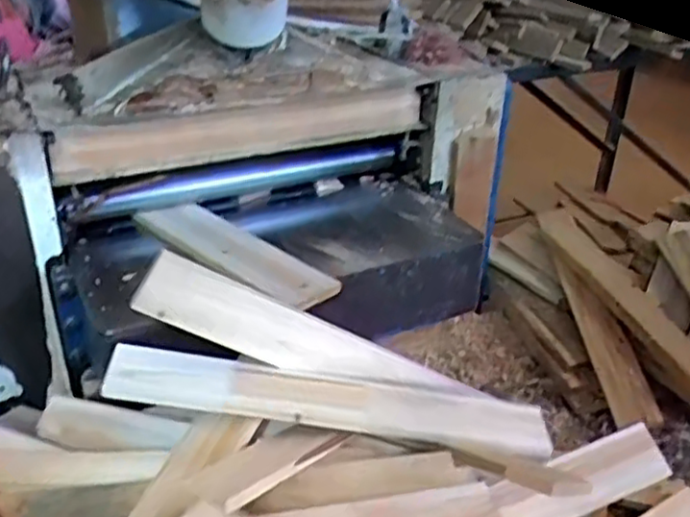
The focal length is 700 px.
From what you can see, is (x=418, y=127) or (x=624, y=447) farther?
(x=418, y=127)

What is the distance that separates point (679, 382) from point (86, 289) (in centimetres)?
81.5

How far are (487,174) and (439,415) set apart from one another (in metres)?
0.507

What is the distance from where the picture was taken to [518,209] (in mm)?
2449

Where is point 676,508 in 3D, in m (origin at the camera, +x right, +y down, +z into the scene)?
(0.394, 0.298, 0.831)

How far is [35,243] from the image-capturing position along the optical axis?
0.845 metres

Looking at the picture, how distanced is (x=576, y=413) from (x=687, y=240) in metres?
0.355

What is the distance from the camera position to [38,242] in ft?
2.776

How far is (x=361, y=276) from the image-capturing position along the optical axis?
0.888 m

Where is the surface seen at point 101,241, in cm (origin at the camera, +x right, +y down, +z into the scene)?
(-32.7, -2.3, 93.8)

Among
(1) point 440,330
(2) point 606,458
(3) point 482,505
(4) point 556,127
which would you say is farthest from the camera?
(4) point 556,127

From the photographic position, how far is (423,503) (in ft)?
2.248

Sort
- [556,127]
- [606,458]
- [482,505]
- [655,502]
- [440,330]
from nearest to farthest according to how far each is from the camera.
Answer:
1. [482,505]
2. [606,458]
3. [655,502]
4. [440,330]
5. [556,127]

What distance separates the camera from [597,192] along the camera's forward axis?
97.39 inches

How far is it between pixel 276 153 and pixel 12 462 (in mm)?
515

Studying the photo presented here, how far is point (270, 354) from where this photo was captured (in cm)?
77.5

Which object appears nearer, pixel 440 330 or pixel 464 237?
pixel 464 237

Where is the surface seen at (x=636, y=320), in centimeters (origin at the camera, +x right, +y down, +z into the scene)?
(43.6, 9.3, 104.2)

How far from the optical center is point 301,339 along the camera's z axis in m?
0.782

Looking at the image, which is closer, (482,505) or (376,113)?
(482,505)

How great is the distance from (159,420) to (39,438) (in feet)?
0.416

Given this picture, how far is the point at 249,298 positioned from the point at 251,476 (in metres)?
0.191

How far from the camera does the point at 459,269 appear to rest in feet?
3.157
